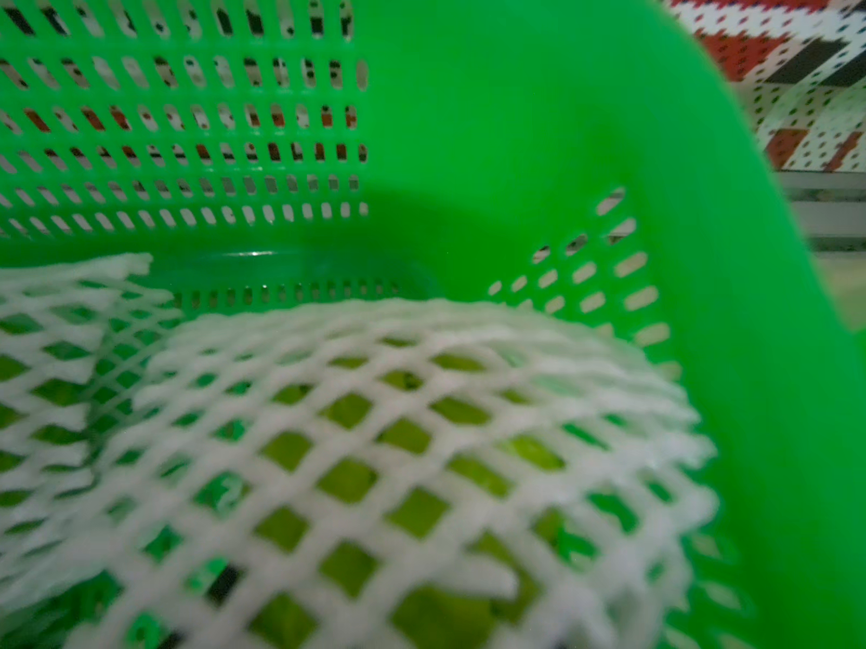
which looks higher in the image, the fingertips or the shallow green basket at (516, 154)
The shallow green basket at (516, 154).

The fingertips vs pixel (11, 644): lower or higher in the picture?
Higher.

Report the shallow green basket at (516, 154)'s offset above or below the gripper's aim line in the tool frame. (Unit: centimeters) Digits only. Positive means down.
-8.1

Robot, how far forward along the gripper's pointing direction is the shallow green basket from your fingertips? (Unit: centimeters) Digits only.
4.8

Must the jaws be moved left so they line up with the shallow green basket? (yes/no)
No.

